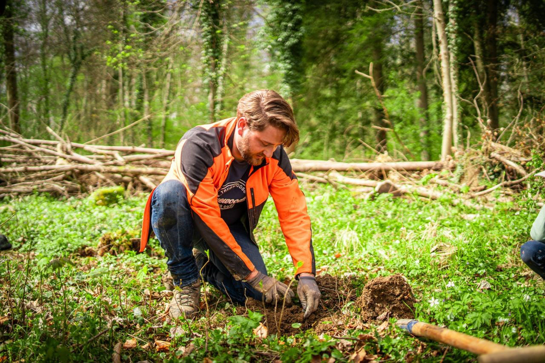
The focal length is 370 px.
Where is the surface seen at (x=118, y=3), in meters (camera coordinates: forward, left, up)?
(10.80, 4.53, 5.23)

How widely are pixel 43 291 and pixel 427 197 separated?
4719mm

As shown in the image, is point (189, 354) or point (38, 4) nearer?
point (189, 354)

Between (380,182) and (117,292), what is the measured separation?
4.19 meters

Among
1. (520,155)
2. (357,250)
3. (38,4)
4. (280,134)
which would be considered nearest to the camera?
(280,134)

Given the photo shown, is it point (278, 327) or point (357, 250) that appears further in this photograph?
point (357, 250)

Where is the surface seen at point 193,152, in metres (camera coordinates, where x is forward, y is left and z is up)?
(2.45, 0.52, 0.19)

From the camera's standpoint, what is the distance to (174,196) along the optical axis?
2467 mm

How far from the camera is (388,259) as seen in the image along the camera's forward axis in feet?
10.5

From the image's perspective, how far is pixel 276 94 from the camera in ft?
7.91

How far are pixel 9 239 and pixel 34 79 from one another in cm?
1475

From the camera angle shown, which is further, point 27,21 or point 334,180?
point 27,21

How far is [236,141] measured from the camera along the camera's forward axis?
2.55 metres

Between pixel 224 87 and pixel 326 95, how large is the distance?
10.1 feet

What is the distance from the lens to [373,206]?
4891mm

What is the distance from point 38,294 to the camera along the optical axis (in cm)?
257

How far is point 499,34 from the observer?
8250mm

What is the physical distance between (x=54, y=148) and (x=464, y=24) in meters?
9.45

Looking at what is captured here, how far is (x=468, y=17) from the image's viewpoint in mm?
8289

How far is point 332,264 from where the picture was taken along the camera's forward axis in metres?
3.36

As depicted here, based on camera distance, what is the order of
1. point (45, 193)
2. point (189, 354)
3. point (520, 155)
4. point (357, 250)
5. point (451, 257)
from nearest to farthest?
point (189, 354)
point (451, 257)
point (357, 250)
point (520, 155)
point (45, 193)

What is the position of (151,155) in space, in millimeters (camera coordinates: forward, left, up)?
(7480, 2460, 536)

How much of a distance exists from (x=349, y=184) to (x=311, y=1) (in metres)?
6.32
